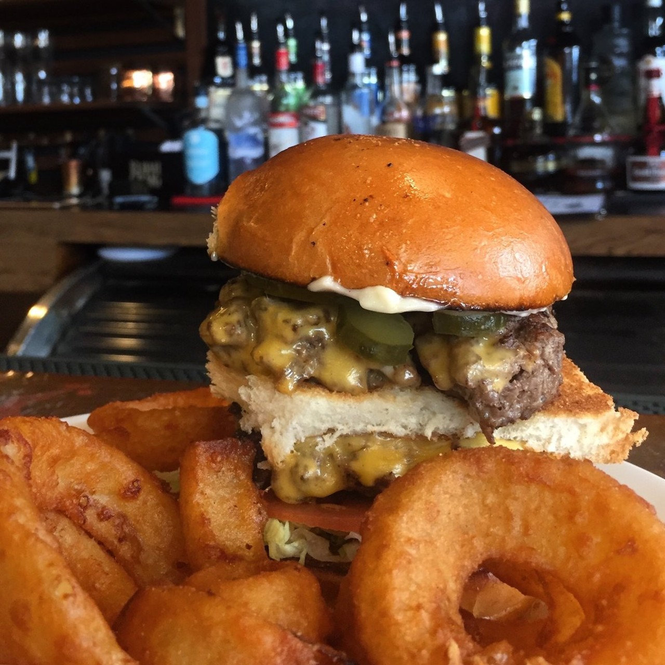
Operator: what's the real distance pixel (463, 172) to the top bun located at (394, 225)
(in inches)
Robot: approx. 1.2in
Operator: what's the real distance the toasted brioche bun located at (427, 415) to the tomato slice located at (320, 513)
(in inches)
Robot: approx. 1.7in
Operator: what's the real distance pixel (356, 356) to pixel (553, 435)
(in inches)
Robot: approx. 2.6in
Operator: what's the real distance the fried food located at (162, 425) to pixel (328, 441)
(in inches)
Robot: approx. 2.2in
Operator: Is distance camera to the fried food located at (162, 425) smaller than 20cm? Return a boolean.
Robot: false
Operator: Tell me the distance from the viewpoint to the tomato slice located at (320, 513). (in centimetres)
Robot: approx. 32.4cm
